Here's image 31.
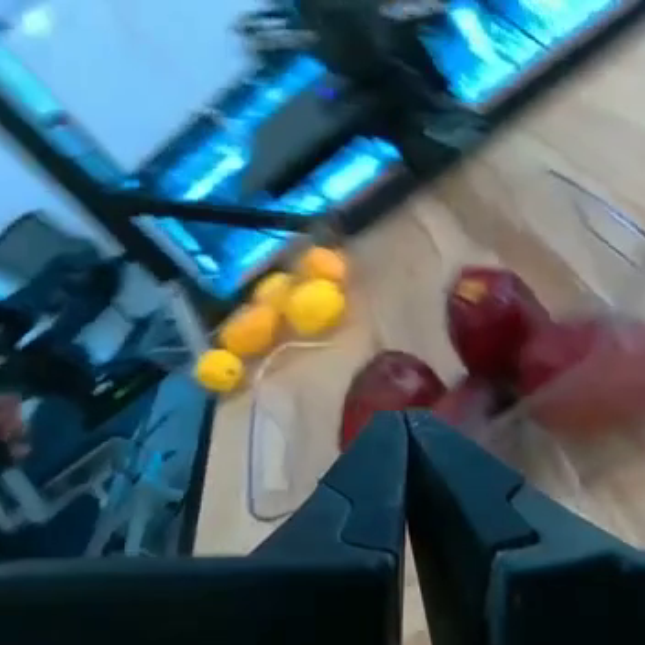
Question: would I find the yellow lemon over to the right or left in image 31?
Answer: left

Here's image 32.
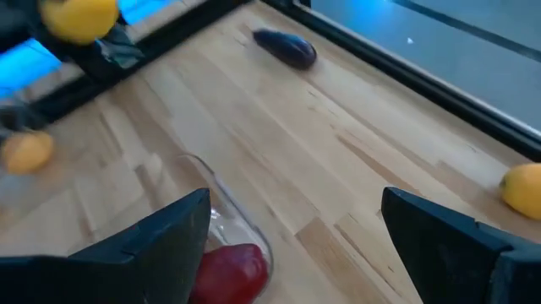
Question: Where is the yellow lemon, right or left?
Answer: left

